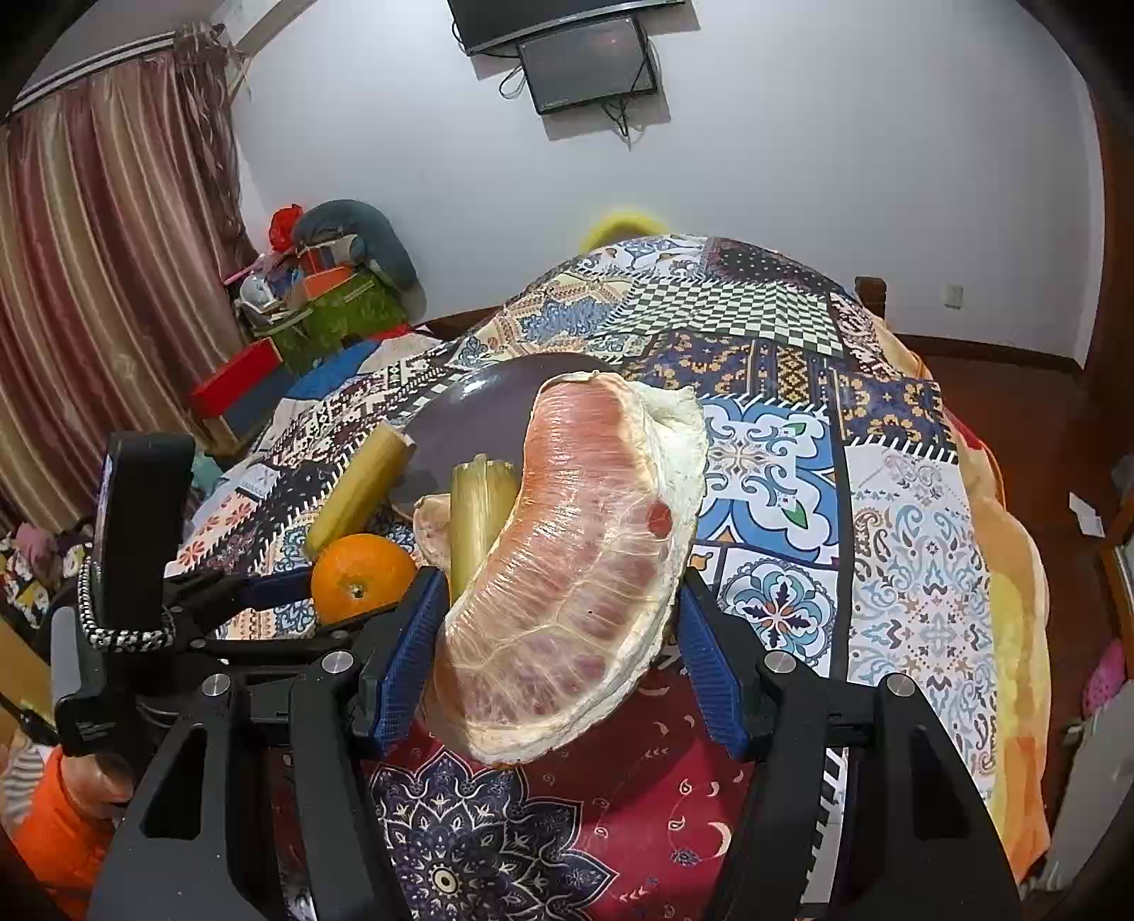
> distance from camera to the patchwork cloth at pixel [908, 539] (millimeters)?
179
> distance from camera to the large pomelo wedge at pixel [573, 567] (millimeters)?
102
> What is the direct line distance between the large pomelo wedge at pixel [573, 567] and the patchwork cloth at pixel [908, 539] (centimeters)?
20.3
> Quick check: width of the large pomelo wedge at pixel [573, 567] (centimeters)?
4.8
